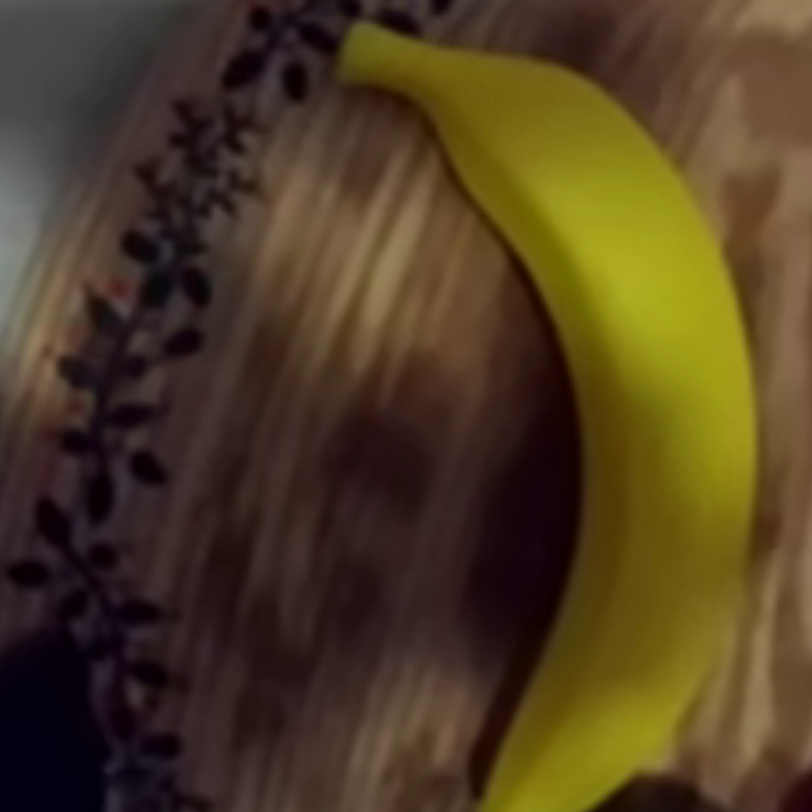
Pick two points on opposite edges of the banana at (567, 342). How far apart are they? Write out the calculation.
Real size: about 12.7 cm
Opposite edges: (513, 56), (649, 764)
Size in pixels = sqrt((649 - 513)^2 + (764 - 56)^2) = 721 px
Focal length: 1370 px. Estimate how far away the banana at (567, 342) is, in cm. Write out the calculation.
Depth = focal length * real size / size in pixels = 1370 * 12.7 / 721 = 24.1 cm
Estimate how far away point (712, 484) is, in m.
0.229
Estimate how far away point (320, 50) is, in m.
0.237
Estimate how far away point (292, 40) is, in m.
0.235
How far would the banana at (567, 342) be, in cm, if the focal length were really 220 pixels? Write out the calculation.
Depth = focal length * real size / size in pixels = 220 * 12.7 / 721 = 3.9 cm
